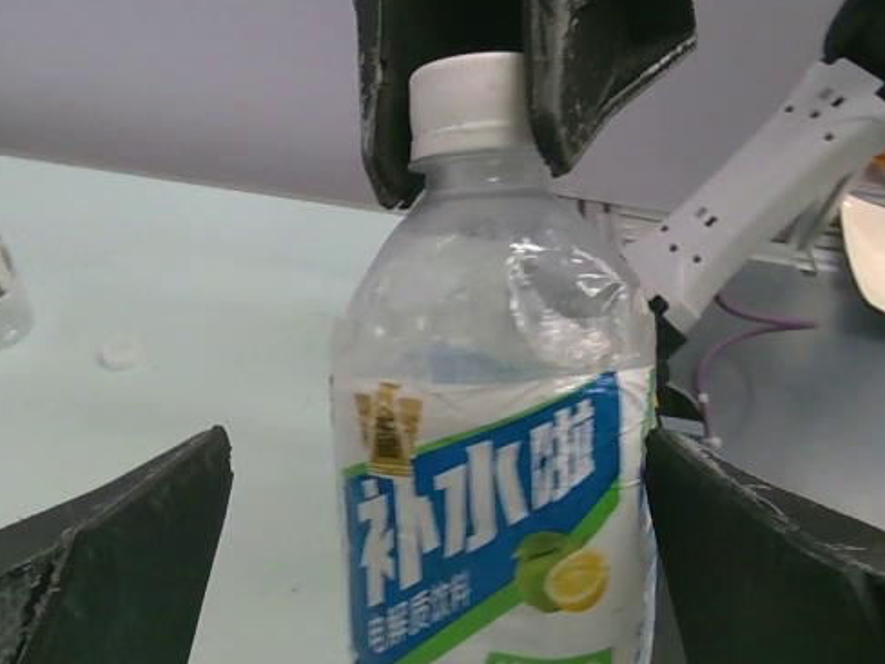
- Taking the camera as the origin, where is the blue label? Express it as x, y, z in cm along x right, y down, z forward.
= -0.2, 3.2, 13.3
